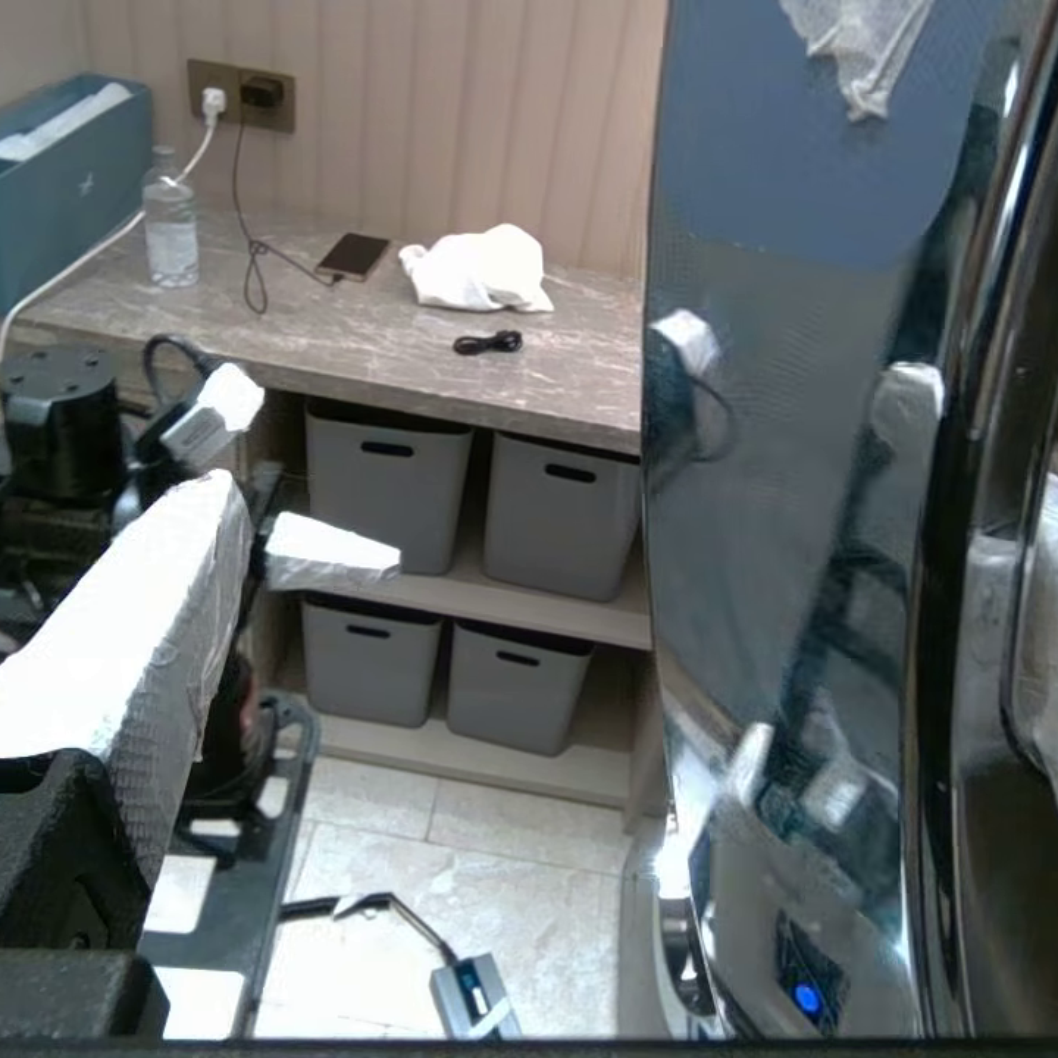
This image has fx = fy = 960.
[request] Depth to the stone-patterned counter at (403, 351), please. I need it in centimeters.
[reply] 132.2
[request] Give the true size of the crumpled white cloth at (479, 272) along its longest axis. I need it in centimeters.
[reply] 21.5
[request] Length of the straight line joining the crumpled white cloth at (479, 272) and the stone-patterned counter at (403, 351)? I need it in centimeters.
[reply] 21.8
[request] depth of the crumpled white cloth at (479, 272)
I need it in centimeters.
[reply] 145.1
